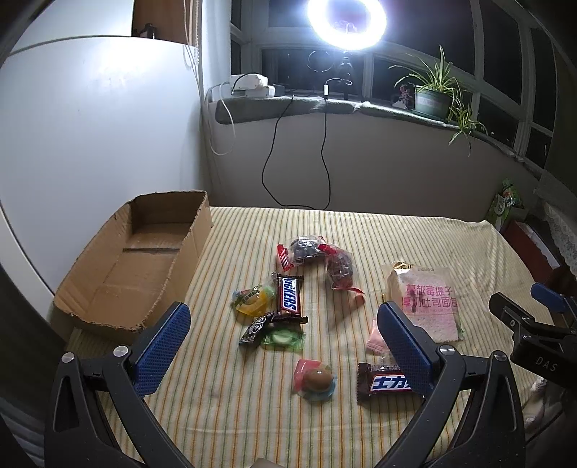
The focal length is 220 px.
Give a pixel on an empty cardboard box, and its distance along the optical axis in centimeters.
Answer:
(141, 259), 29.8 centimeters

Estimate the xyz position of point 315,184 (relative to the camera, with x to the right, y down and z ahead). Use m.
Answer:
(0.099, -0.176, 0.687)

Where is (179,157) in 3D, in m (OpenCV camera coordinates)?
(-0.272, -0.213, 0.504)

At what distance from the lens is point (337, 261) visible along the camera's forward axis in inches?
10.32

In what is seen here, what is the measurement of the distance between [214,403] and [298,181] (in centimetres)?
63.3

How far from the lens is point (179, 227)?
361mm

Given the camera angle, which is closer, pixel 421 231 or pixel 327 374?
pixel 327 374

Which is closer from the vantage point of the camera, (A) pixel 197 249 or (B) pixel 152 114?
(A) pixel 197 249

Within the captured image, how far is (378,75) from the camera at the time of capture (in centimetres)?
97.4

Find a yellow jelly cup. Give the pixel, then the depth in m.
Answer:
[250,301], 0.239 m

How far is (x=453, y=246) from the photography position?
32.5cm

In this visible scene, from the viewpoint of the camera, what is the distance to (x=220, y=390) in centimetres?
16.7

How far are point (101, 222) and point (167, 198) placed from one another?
0.419 feet

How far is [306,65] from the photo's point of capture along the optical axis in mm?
1084

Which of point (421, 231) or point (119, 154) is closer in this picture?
point (119, 154)

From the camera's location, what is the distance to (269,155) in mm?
633

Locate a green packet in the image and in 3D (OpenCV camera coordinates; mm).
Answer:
[283, 338], at (-1, 101, 211)

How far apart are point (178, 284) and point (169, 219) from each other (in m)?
0.191

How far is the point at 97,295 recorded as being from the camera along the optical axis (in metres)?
0.232

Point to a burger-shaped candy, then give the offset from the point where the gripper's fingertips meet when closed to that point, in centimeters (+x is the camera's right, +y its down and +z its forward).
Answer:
(315, 378), offset (2.8, 8.9, 3.8)

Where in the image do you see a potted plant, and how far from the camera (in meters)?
(432, 97), 0.493 meters

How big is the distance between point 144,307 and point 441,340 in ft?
1.135

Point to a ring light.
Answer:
[346, 22]
